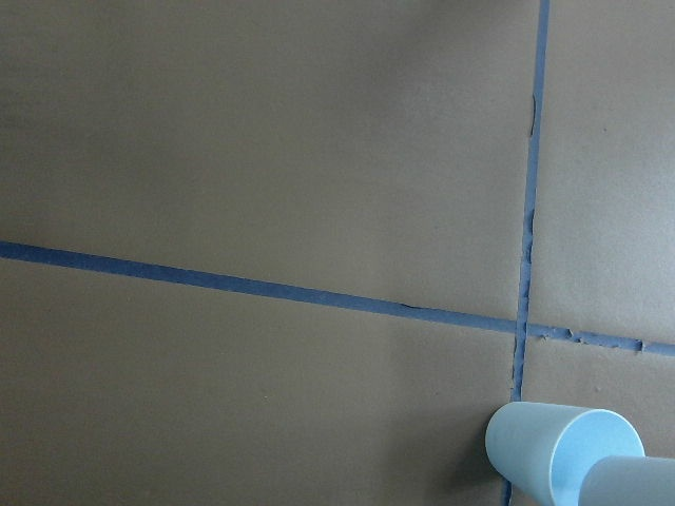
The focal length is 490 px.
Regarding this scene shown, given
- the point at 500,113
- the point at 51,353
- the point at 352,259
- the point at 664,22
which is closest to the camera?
the point at 51,353

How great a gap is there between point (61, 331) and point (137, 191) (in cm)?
9.8

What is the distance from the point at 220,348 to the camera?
0.325 metres

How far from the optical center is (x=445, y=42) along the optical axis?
0.395 m

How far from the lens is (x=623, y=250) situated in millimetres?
431

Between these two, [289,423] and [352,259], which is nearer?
[289,423]

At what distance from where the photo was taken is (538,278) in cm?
40.2

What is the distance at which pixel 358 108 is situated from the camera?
0.368 m

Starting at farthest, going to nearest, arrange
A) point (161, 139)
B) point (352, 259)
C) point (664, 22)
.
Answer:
point (664, 22) → point (352, 259) → point (161, 139)

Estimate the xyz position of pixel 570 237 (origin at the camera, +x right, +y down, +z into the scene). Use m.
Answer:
(0.196, -0.015, 0.415)

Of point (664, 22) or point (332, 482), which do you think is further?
point (664, 22)

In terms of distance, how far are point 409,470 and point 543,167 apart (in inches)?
10.51

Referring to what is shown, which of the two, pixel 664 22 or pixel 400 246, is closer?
pixel 400 246

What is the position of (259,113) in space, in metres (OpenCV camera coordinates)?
(-0.055, -0.100, 0.345)

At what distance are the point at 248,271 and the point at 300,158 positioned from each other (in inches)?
3.50

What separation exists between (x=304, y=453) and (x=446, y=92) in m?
0.293

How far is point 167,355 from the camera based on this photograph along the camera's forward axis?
0.315m

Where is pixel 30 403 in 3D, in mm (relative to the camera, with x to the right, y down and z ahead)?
(-183, 88, 290)

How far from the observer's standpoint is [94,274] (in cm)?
30.6

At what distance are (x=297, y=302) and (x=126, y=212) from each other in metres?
0.127

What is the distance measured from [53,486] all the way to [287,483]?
0.466ft

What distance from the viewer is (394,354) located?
361mm

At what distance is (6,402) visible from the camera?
0.941ft
